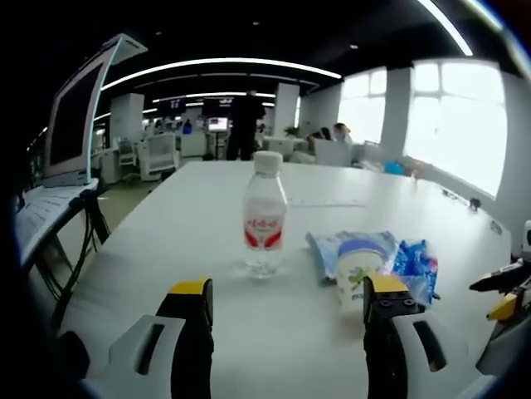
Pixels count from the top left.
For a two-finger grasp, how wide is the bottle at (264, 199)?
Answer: Measured across, the bottle at (264, 199) comes to 0.049m.
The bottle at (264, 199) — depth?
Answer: Along the camera's viewing axis, the bottle at (264, 199) is 0.196m out.
